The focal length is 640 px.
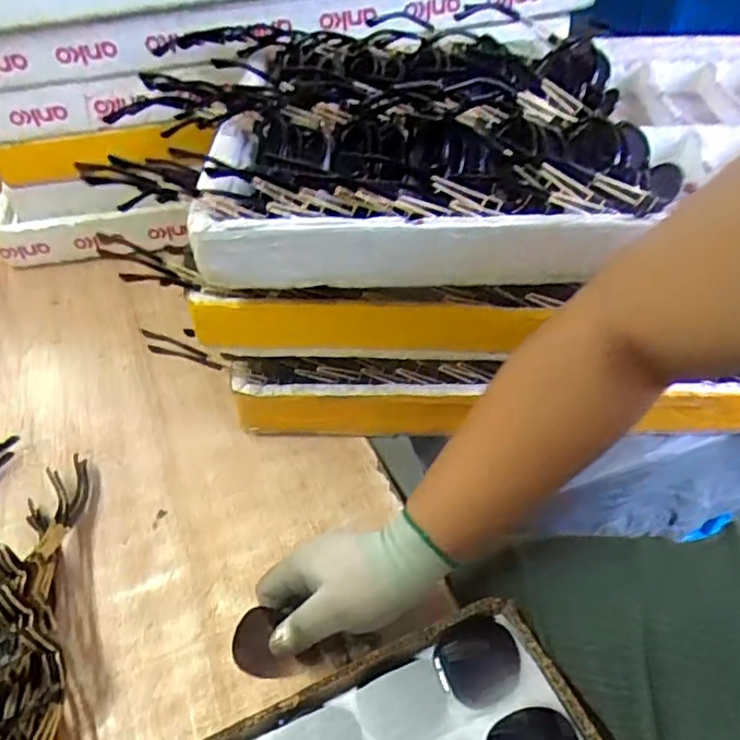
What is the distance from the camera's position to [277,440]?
0.637 metres

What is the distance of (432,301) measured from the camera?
536 mm

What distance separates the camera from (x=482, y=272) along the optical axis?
49.0cm

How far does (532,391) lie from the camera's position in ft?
1.399

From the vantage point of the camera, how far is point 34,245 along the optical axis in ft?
2.755

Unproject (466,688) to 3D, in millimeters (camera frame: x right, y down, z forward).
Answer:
(72, 236, 473)

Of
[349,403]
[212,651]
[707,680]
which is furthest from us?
[349,403]

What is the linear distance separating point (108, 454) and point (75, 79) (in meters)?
0.406

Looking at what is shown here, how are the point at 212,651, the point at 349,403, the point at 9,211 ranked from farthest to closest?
the point at 9,211 > the point at 349,403 > the point at 212,651

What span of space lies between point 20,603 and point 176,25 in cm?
56.3

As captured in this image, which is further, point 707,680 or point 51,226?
point 51,226

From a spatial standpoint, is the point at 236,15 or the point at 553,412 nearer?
the point at 553,412

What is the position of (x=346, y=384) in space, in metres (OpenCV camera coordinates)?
(-0.022, 0.014, 0.619)

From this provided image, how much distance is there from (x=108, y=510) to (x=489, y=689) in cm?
36.4

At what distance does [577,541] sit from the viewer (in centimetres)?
52.5

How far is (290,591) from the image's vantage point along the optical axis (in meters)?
0.467

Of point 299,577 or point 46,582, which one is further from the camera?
point 46,582

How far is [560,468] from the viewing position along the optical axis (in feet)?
1.441

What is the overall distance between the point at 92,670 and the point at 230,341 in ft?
0.907

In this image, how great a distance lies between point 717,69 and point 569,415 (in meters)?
0.515

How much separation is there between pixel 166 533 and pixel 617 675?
15.04 inches

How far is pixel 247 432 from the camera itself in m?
0.642

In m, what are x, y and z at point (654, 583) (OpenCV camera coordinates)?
(0.208, 0.156, 0.465)
